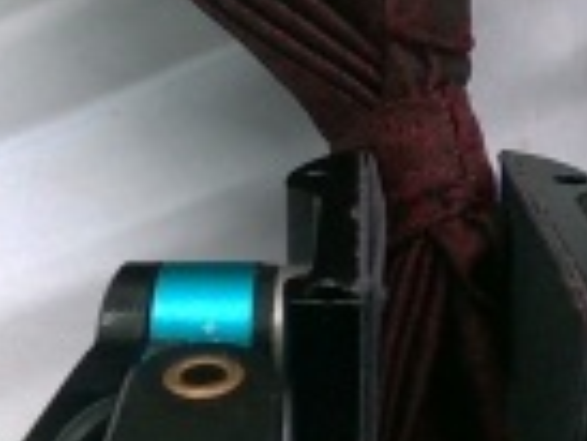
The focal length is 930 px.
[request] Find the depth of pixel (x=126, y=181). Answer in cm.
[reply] Approximately 13.6 cm.
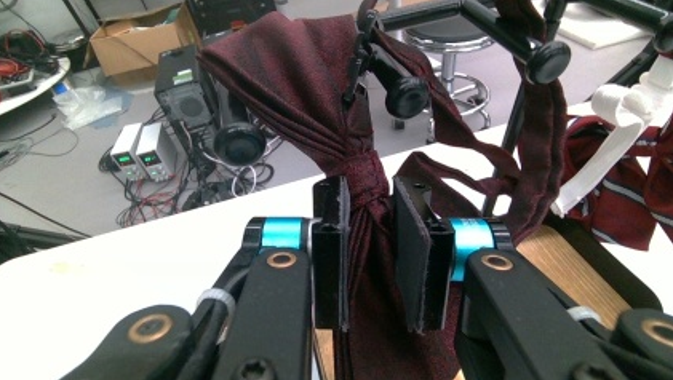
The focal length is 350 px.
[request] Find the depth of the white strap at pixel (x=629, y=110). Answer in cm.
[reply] Approximately 14.8 cm.
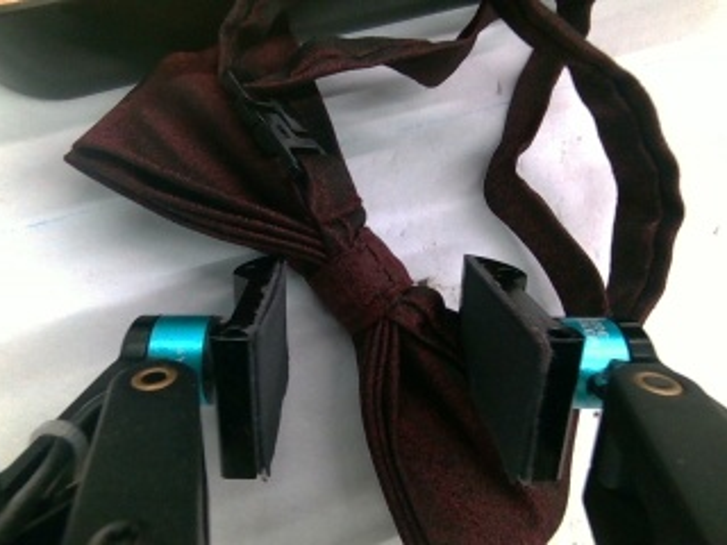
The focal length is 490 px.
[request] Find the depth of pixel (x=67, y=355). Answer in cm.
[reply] Approximately 9.9 cm.
